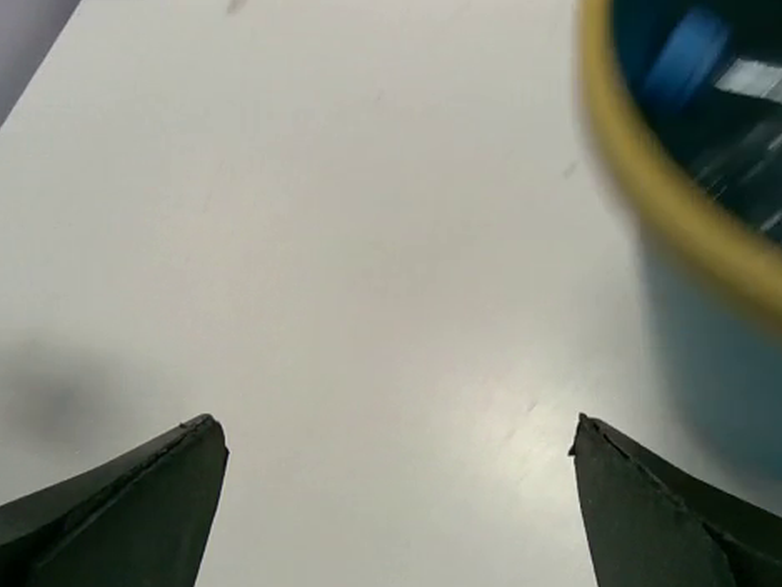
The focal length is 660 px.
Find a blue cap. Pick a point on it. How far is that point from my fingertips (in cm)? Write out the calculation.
Where the fingertips would meet: at (399, 429), depth ≈ 14.9 cm
Blue cap: at (687, 59), depth ≈ 28.9 cm
Forward = object depth − fingertip depth = 28.9 − 14.9 = 14.0 cm
Right of the fingertips ≈ 12.2 cm
Down from the fingertips ≈ -14.9 cm
Total distance = √(forward² + right² + down²) = √(14.0² + 12.2² + (-14.9)²) = 23.8 cm
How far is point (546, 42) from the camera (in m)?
0.59
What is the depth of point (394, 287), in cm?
53.6
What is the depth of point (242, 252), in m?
0.60
